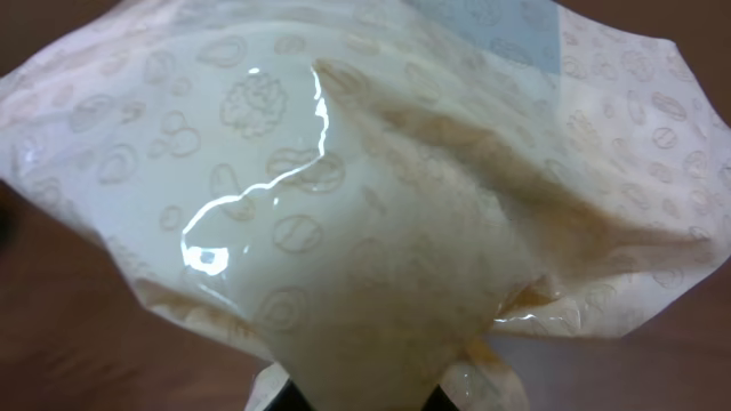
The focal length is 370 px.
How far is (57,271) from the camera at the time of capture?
439 mm

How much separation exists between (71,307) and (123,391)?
0.128 meters

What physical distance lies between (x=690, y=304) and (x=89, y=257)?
62.4cm

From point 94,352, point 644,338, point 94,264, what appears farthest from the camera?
point 94,264

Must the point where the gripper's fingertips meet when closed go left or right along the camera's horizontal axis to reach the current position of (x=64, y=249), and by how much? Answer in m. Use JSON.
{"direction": "left", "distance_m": 0.368}

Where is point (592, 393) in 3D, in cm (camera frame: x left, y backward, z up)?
(-18.5, -29.5, -15.3)

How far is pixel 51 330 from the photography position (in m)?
0.400

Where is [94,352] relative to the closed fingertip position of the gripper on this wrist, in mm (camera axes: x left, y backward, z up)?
(277, -284, -119)

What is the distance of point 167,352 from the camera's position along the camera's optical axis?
36.7 centimetres

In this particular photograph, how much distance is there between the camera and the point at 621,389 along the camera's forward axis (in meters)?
0.292

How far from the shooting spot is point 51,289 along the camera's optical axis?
42.7 cm

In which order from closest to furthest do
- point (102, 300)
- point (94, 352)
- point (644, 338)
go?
1. point (644, 338)
2. point (94, 352)
3. point (102, 300)

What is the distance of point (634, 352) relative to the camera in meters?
0.304

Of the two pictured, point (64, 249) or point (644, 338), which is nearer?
point (644, 338)

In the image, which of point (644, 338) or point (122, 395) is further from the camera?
point (122, 395)

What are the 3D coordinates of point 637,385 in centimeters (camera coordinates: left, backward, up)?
(-22.0, -29.3, -14.5)

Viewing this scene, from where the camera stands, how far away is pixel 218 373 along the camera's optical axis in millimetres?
348

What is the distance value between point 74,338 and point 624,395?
20.60 inches

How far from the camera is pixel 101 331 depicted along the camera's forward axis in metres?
0.390

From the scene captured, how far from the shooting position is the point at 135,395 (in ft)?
1.148

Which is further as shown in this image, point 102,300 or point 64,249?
point 64,249

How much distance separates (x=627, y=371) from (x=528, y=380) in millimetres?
79

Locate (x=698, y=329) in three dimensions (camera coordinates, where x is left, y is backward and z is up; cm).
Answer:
(-28.0, -30.6, -10.5)

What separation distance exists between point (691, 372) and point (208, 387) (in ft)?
1.345

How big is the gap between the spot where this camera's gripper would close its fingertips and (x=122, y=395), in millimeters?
376
